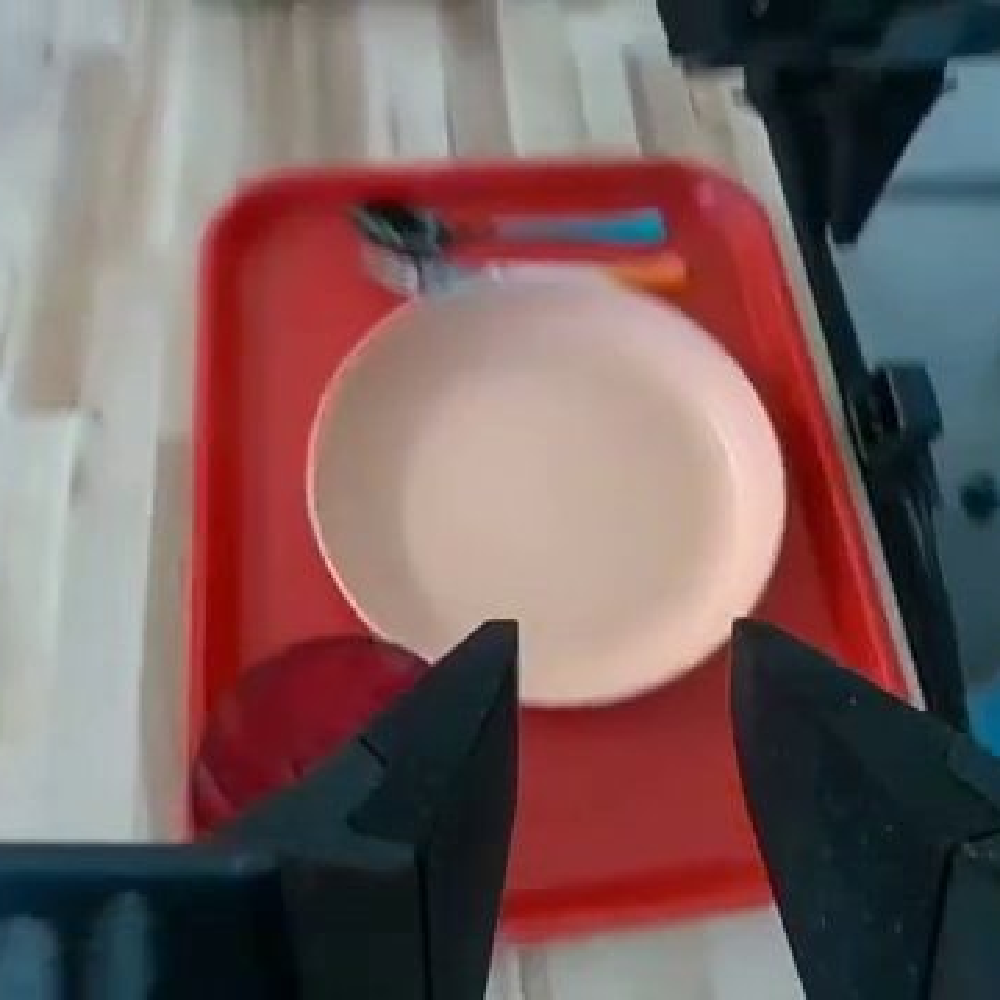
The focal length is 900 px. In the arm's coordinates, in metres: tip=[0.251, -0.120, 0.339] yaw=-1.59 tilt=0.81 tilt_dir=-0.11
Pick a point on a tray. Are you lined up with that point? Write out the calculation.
Tray: at (631, 848)
Going straight down, the gripper lands at: (509, 877)
Gap right in the image ≈ 0.060 m
Gap up in the image ≈ 0.013 m
Image right, in the arm's axes = (cos(yaw), sin(yaw)) = (cos(-1.59), sin(-1.59)) = (-0.019, -1.000)
Image up, in the arm's axes = (-sin(yaw), cos(yaw)) = (1.000, -0.019)
Move = gap right × image right + gap up × image up = 0.060 × (-0.019, -1.000) + 0.013 × (1.000, -0.019) = (0.012, -0.060) m
Target = tip + move = (0.251, -0.120) + (0.012, -0.060) = (0.263, -0.180) m
Distance to move = √(0.012² + (-0.060)²) = 0.061 m
Lined up (within 0.02 m)? 0.061 ≥ 0.02, so no
